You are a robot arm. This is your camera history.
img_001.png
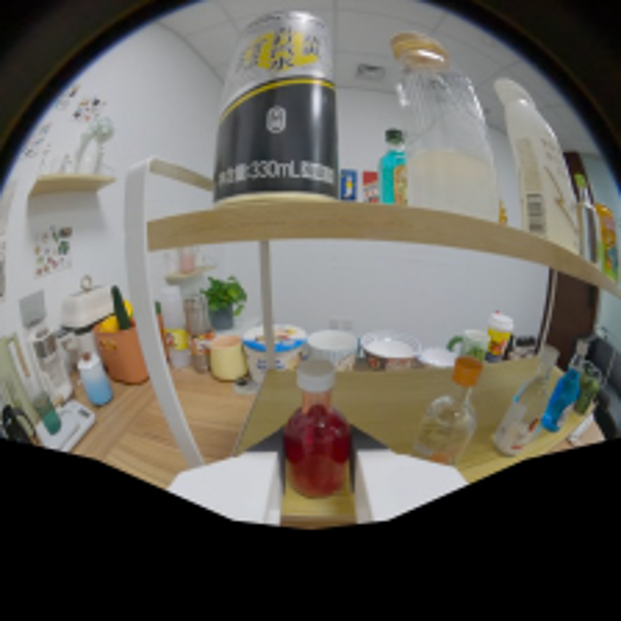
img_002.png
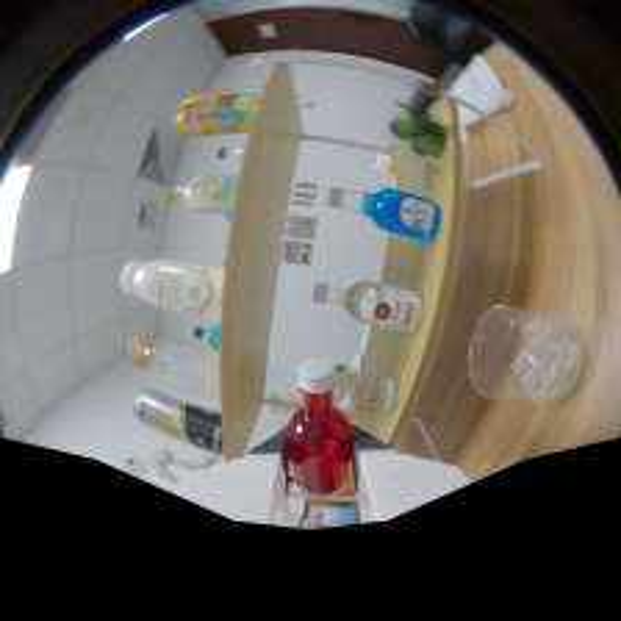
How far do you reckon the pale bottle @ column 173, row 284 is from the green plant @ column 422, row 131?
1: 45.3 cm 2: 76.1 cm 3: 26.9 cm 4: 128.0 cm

3

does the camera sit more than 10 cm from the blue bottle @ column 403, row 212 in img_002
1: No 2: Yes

2

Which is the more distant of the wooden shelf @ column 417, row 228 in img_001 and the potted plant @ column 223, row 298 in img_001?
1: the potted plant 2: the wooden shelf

1

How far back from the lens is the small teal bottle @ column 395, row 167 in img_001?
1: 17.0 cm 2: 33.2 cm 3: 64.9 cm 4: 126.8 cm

1

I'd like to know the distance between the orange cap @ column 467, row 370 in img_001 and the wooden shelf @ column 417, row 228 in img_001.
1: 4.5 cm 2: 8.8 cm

2

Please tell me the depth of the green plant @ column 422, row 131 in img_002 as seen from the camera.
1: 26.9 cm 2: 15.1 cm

2

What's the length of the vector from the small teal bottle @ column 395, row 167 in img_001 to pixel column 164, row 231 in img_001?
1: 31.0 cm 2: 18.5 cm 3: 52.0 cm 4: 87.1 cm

2

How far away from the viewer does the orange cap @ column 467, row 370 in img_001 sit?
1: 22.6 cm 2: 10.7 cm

2

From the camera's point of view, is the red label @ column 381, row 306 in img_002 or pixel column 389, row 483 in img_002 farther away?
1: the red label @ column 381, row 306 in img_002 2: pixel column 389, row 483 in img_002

1

